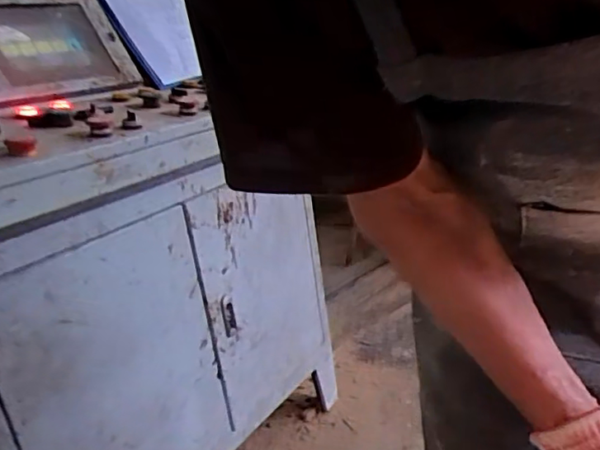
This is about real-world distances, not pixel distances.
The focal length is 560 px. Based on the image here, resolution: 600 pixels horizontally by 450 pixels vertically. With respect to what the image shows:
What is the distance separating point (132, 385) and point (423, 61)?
2.724 feet

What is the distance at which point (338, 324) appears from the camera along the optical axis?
78.76 inches

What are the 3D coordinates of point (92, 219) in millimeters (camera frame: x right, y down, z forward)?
(-308, -7, 864)

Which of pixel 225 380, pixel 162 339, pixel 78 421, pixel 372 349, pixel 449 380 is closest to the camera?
pixel 449 380

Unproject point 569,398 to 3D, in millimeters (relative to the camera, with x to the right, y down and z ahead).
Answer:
(176, 113, 352)

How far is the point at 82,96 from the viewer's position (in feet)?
3.451

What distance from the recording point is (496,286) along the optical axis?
397mm

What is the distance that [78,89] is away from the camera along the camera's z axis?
105.8cm

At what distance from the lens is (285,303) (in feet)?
4.229

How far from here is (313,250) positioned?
4.558 feet

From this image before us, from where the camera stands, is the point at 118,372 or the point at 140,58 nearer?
the point at 118,372

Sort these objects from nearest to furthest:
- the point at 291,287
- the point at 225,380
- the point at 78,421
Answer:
the point at 78,421, the point at 225,380, the point at 291,287

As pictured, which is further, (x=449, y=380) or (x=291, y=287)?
(x=291, y=287)

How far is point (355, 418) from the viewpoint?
1456 millimetres

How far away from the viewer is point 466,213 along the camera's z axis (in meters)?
0.428

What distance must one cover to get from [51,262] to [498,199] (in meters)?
0.610

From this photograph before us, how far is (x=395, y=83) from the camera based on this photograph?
0.998 ft

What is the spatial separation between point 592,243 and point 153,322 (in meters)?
0.732

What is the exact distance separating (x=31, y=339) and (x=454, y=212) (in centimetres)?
61.4

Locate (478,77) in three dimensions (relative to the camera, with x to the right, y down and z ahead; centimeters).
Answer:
(8.9, -7.4, 28.0)

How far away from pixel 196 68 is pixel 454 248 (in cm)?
102.4

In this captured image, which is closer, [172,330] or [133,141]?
[133,141]

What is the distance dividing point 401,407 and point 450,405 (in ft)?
3.313
